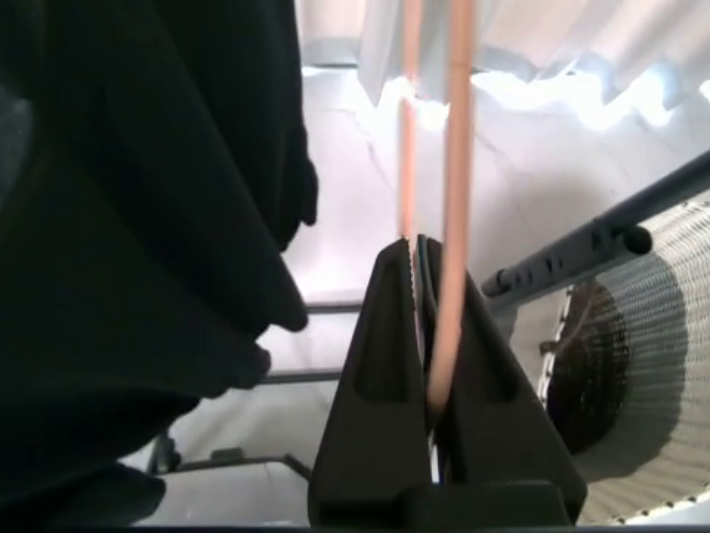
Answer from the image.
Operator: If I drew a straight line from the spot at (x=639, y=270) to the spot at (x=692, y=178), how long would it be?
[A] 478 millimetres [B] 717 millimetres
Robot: B
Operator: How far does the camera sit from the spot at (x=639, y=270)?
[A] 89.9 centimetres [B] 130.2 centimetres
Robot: A
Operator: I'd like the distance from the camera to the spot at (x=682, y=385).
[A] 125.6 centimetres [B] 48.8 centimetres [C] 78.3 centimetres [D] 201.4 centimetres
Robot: C
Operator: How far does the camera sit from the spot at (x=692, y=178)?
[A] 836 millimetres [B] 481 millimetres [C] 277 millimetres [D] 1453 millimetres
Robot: C
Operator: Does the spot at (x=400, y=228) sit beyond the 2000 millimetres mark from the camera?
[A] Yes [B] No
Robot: B
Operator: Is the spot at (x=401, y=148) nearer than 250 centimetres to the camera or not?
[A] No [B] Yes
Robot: B
